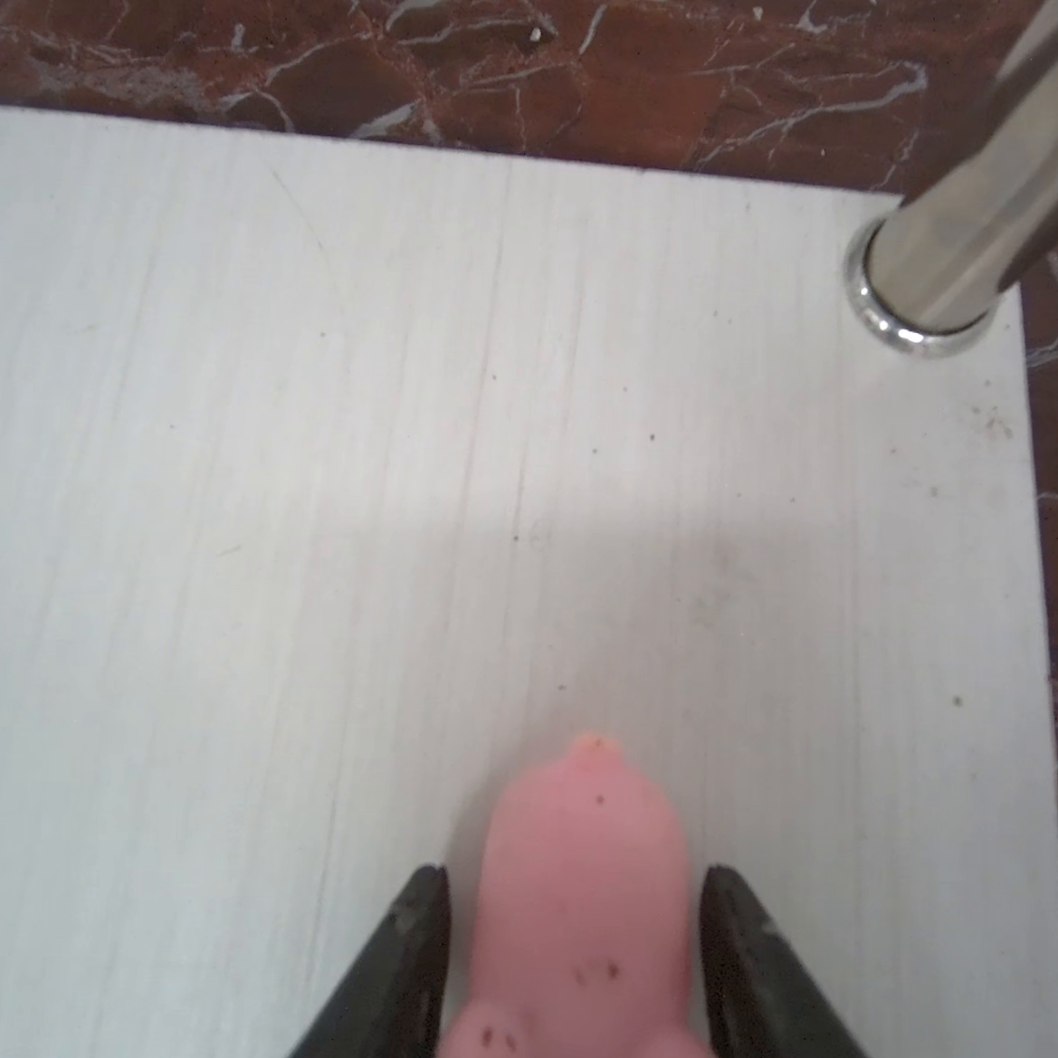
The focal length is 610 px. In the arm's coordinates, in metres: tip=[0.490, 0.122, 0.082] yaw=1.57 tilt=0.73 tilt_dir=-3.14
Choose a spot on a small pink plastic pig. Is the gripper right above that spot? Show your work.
Small pink plastic pig: at (576, 1012)
Going straight down, the gripper lands at: (561, 898)
Gap right in the picture: about 0.002 m
Gap up in the picture: about -0.007 m
Picture right, in the arm's axes = (cos(yaw), sin(yaw)) = (cos(1.57), sin(1.57)) = (0.001, 1.000)
Picture up, in the arm's axes = (-sin(yaw), cos(yaw)) = (-1.000, 0.001)
Move = gap right * picture right + gap up * picture up = 0.002 * (0.001, 1.000) + (-0.007) * (-1.000, 0.001) = (0.007, 0.002) m
Goal = tip + move = (0.490, 0.122) + (0.007, 0.002) = (0.497, 0.124) m
Length of the move = sqrt(0.007^2 + 0.002^2) = 0.007 m
Lined up (within 0.02 m)? 0.007 < 0.02, so yes
